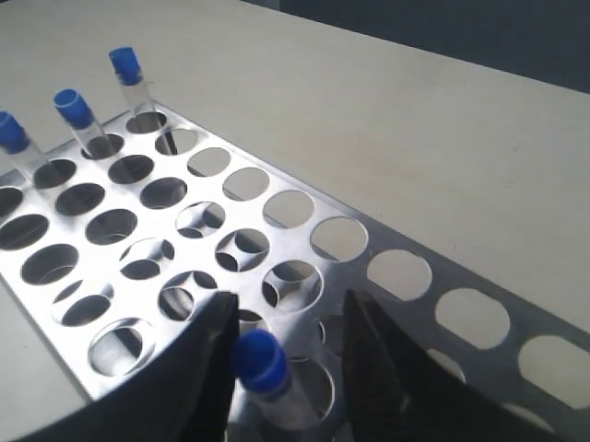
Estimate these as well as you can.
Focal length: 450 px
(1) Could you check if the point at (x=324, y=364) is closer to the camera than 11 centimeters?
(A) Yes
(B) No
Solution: B
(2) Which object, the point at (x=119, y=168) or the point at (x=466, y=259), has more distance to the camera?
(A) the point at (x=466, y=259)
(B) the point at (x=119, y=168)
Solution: A
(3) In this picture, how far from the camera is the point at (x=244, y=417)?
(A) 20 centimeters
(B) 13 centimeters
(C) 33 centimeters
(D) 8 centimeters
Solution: B
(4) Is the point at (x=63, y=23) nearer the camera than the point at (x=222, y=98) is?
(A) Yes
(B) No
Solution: B
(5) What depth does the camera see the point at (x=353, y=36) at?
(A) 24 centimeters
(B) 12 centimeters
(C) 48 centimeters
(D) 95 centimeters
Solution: C
